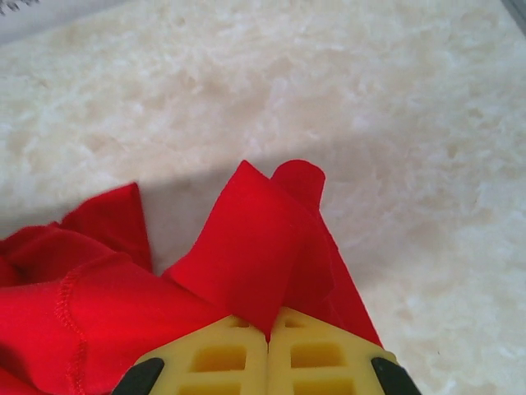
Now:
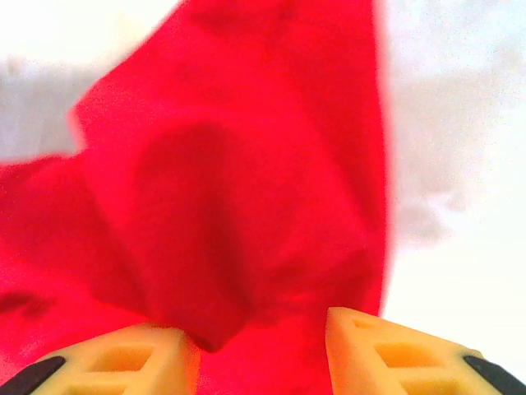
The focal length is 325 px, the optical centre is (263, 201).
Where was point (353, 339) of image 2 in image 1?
on the gripper
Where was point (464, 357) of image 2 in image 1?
on the gripper
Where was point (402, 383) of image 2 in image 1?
on the gripper
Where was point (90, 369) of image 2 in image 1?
on the gripper
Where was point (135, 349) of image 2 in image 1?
on the gripper
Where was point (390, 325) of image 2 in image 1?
on the gripper
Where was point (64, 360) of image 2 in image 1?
on the gripper
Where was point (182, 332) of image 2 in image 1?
on the gripper
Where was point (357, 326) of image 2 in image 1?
on the gripper
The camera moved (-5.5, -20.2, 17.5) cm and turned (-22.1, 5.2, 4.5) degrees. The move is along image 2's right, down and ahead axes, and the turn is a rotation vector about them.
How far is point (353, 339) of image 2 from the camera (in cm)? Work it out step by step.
Match in image 1: it moves with the camera, so can't triangulate
Estimated depth: about 7.1 cm
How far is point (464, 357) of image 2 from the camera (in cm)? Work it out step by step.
Match in image 1: it moves with the camera, so can't triangulate
Estimated depth: about 6.3 cm
